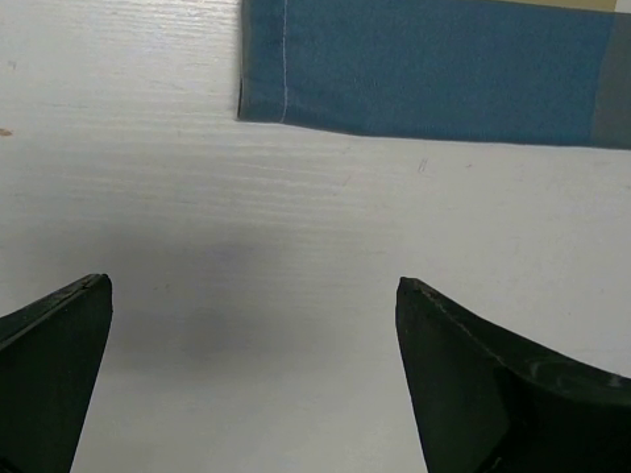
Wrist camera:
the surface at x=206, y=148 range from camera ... 24.1 centimetres.
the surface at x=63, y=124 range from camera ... 22.3 centimetres.
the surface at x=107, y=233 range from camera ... 24.3 centimetres.
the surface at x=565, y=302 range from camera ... 31.8 centimetres.
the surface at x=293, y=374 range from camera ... 29.2 centimetres.
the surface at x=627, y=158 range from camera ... 29.5 centimetres.
